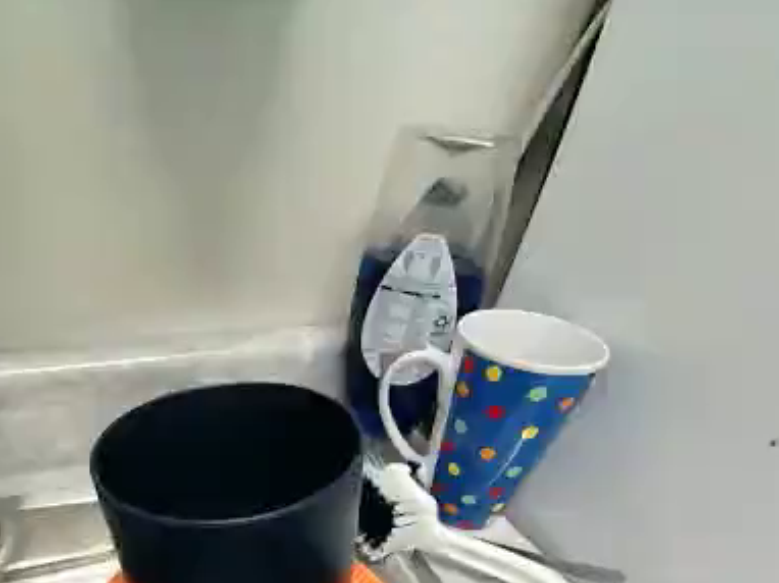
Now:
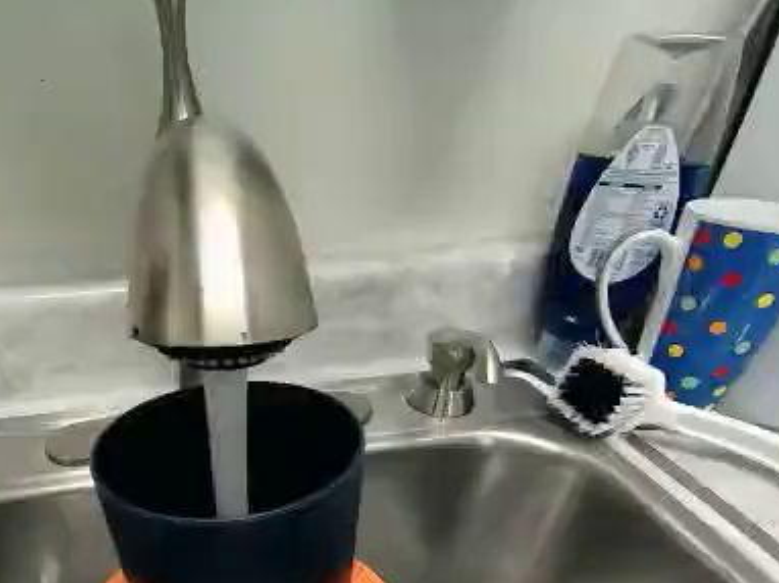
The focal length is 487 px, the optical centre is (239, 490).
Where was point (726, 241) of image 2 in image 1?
[488, 374]
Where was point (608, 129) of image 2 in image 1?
[393, 223]
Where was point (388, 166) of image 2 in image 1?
[160, 249]
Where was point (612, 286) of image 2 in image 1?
[399, 393]
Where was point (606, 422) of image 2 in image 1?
[381, 550]
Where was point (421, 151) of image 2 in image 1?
[196, 235]
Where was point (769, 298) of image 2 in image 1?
[533, 430]
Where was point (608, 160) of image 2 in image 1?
[388, 263]
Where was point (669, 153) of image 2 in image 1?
[444, 264]
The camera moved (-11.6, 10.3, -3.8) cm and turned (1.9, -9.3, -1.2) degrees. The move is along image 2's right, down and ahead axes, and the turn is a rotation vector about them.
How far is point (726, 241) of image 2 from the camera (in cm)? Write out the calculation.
Match in image 1: (488, 374)
Lens distortion: too large to triangulate
Depth by eye ≈ 30.1 cm
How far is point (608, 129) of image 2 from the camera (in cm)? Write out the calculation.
Match in image 1: (393, 223)
Lens distortion: too large to triangulate
Depth by eye ≈ 35.4 cm
